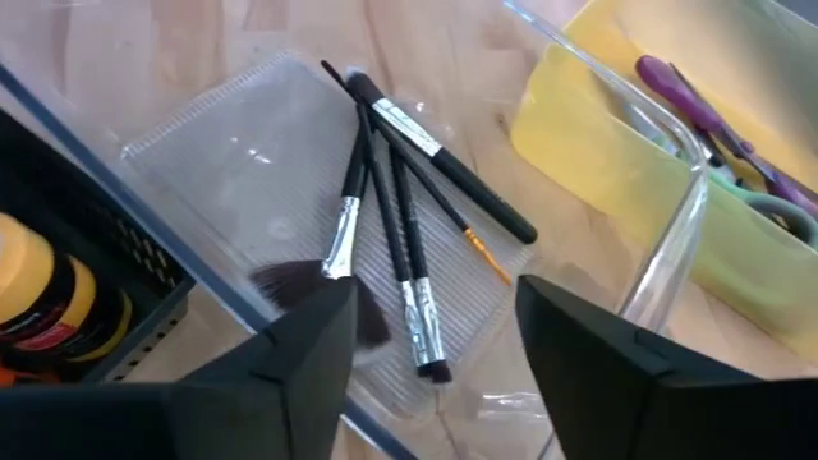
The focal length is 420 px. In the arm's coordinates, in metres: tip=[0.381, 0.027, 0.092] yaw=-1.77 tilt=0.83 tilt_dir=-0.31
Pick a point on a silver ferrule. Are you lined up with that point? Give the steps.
Silver ferrule: at (424, 298)
Going straight down, the gripper lands at: (404, 363)
Offset right in the picture ~ 0.011 m
Offset up in the picture ~ 0.033 m
Picture right, in the arm's axes = (cos(yaw), sin(yaw)) = (cos(-1.77), sin(-1.77)) = (-0.198, -0.980)
Picture up, in the arm's axes = (-sin(yaw), cos(yaw)) = (0.980, -0.198)
Move = offset right * picture right + offset up * picture up = 0.011 * (-0.198, -0.980) + 0.033 * (0.980, -0.198) = (0.030, -0.017) m
New position = tip + move = (0.381, 0.027) + (0.030, -0.017) = (0.411, 0.010) m
Length of the move = sqrt(0.030**2 + (-0.017)**2) = 0.034 m
Lined up (within 0.02 m)? 0.034 >= 0.02, so no
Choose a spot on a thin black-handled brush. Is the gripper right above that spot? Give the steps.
Thin black-handled brush: at (436, 369)
Going straight down, the gripper lands at: (404, 363)
Offset right in the picture ~ 0.016 m
Offset up in the picture ~ -0.002 m
Picture right, in the arm's axes = (cos(yaw), sin(yaw)) = (cos(-1.77), sin(-1.77)) = (-0.198, -0.980)
Picture up, in the arm's axes = (-sin(yaw), cos(yaw)) = (0.980, -0.198)
Move = offset right * picture right + offset up * picture up = 0.016 * (-0.198, -0.980) + (-0.002) * (0.980, -0.198) = (-0.005, -0.015) m
New position = tip + move = (0.381, 0.027) + (-0.005, -0.015) = (0.376, 0.012) m
Length of the move = sqrt((-0.005)**2 + (-0.015)**2) = 0.016 m
Lined up (within 0.02 m)? 0.016 < 0.02, so yes
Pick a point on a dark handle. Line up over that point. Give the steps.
Dark handle: at (447, 164)
Going straight down, the gripper lands at: (404, 363)
Offset right in the picture ~ 0.024 m
Offset up in the picture ~ 0.113 m
Picture right, in the arm's axes = (cos(yaw), sin(yaw)) = (cos(-1.77), sin(-1.77)) = (-0.198, -0.980)
Picture up, in the arm's axes = (-sin(yaw), cos(yaw)) = (0.980, -0.198)
Move = offset right * picture right + offset up * picture up = 0.024 * (-0.198, -0.980) + 0.113 * (0.980, -0.198) = (0.106, -0.046) m
New position = tip + move = (0.381, 0.027) + (0.106, -0.046) = (0.487, -0.019) m
Length of the move = sqrt(0.106**2 + (-0.046)**2) = 0.116 m
Lined up before moving (within 0.02 m)? 0.116 >= 0.02, so no
